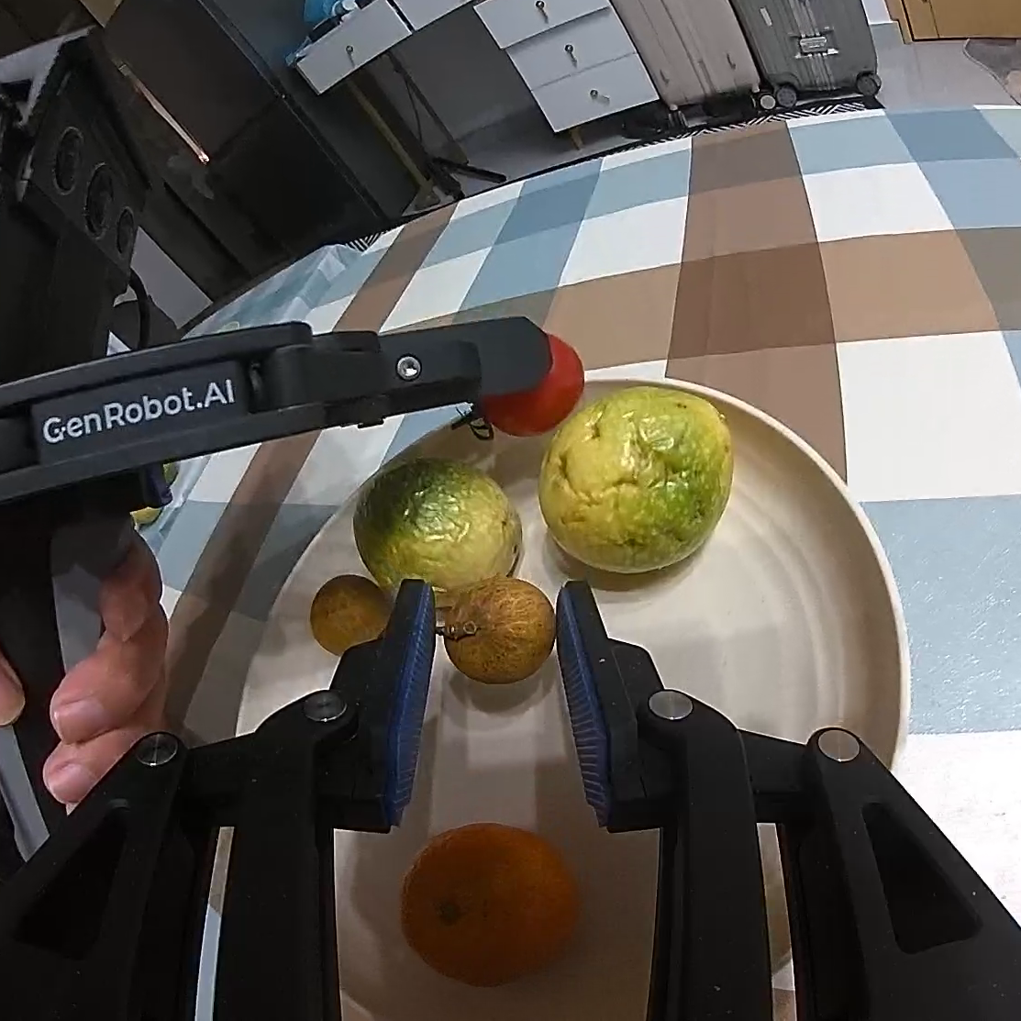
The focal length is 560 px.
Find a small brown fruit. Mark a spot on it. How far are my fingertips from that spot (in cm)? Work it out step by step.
Where the fingertips would meet: pixel (497, 618), depth ≈ 12.9 cm
Small brown fruit: pixel (500, 629), depth ≈ 11.9 cm
Ahead = object depth - fingertip depth = 11.9 - 12.9 = -1.0 cm
Right of the fingertips ≈ 0.1 cm
Down from the fingertips ≈ 0.0 cm
Distance = √(ahead² + right² + down²) = √((-1.0)² + 0.1² + 0.0²) = 1.0 cm
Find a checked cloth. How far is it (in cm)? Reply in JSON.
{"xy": [926, 270], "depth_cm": 15.9}
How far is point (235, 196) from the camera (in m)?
1.976
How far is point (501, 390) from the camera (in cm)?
13.8
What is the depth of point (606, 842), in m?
0.114
